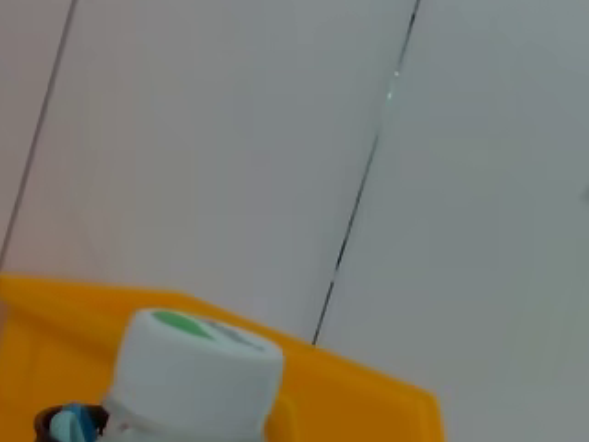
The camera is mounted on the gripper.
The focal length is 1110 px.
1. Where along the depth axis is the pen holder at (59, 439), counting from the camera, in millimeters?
398 millimeters
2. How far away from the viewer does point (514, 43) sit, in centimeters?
91.2 centimeters
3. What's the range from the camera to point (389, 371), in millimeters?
942 millimeters
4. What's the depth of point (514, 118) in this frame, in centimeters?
90.9 centimeters
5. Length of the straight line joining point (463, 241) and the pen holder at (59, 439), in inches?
22.5 inches
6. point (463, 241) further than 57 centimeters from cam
Yes
